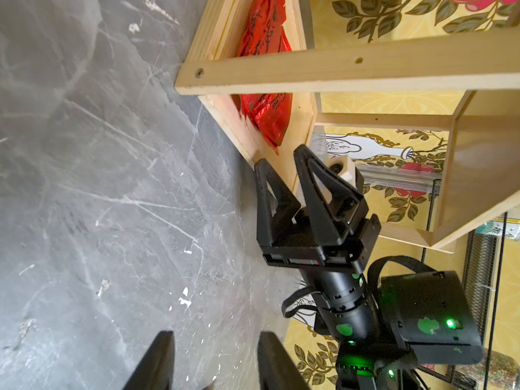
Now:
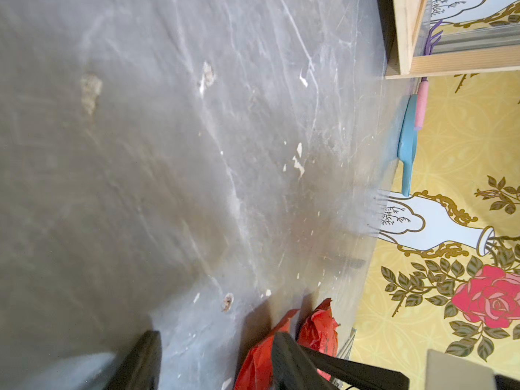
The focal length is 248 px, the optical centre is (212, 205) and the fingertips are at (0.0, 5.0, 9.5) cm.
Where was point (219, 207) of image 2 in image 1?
[108, 353]
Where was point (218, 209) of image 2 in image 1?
[107, 355]
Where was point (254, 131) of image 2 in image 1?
[141, 298]
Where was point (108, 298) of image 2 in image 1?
out of view
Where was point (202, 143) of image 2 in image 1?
[97, 321]
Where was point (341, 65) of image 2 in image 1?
[225, 227]
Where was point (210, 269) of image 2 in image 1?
out of view
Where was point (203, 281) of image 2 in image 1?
out of view
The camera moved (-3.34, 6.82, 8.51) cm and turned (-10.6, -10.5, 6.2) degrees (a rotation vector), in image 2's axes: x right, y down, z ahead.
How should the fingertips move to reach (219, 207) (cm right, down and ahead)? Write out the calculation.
Match in image 1: (108, 353)
Lens distortion: small, but non-square pixels can throw off triangulation
Estimated depth ~ 11.4 cm
Right of the camera = (x - centre x) * depth / focal length = (219 - 212) * 11.4 / 248 = 0.3 cm
Down from the camera = (y - centre y) * depth / focal length = (207 - 205) * 11.4 / 248 = 0.1 cm
Offset = (right, down, depth) - fingertips = (0.3, 0.1, 11.4) - (0.0, 5.0, 9.5) = (0.3, -4.9, 1.9) cm
Between the fingers? no
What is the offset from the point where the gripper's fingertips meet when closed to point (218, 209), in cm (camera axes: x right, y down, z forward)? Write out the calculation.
Match in image 1: (107, 355)
Lens distortion: small, but non-square pixels can throw off triangulation
Estimated depth ~ 11.4 cm
Right of the camera = (x - centre x) * depth / focal length = (218 - 212) * 11.4 / 248 = 0.3 cm
Down from the camera = (y - centre y) * depth / focal length = (209 - 205) * 11.4 / 248 = 0.2 cm
Offset = (right, down, depth) - fingertips = (0.3, 0.2, 11.4) - (0.0, 5.0, 9.5) = (0.3, -4.8, 1.9) cm
Between the fingers? no
